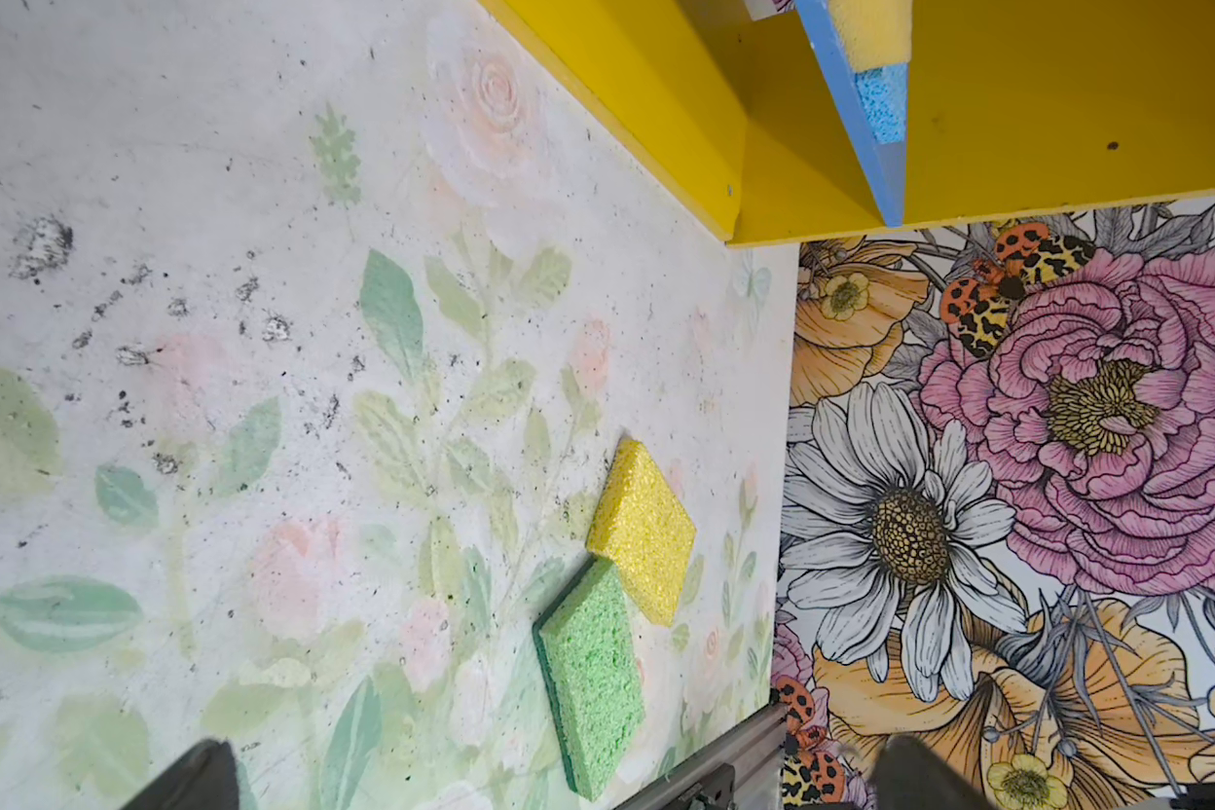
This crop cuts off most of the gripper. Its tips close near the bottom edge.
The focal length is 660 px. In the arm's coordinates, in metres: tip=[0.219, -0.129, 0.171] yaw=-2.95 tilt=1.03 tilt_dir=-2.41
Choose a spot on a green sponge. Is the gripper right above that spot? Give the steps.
Green sponge: pixel (586, 649)
Where the gripper would land: (84, 597)
Error right in the image ≈ 0.243 m
Error up in the image ≈ -0.082 m
Image right, in the arm's axes = (cos(yaw), sin(yaw)) = (cos(-2.95), sin(-2.95)) = (-0.982, -0.190)
Image up, in the arm's axes = (-sin(yaw), cos(yaw)) = (0.190, -0.982)
Move = error right · image right + error up · image up = 0.243 · (-0.982, -0.190) + (-0.082) · (0.190, -0.982) = (-0.254, 0.034) m
Goal = tip + move = (0.219, -0.129) + (-0.254, 0.034) = (-0.035, -0.095) m
Length of the move = √((-0.254)² + 0.034²) = 0.256 m
Lined up (within 0.02 m)? 0.256 ≥ 0.02, so no
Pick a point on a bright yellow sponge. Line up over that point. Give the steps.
Bright yellow sponge: pixel (644, 528)
Where the gripper would land: (84, 597)
Error right in the image ≈ 0.321 m
Error up in the image ≈ -0.029 m (measured in the arm's xy plane; from this camera angle, the point appears above the landing spot)
Image right, in the arm's axes = (cos(yaw), sin(yaw)) = (cos(-2.95), sin(-2.95)) = (-0.982, -0.190)
Image up, in the arm's axes = (-sin(yaw), cos(yaw)) = (0.190, -0.982)
Move = error right · image right + error up · image up = 0.321 · (-0.982, -0.190) + (-0.029) · (0.190, -0.982) = (-0.321, -0.033) m
Goal = tip + move = (0.219, -0.129) + (-0.321, -0.033) = (-0.102, -0.162) m
Length of the move = √((-0.321)² + (-0.033)²) = 0.323 m
Lined up before moving (within 0.02 m)? 0.323 ≥ 0.02, so no
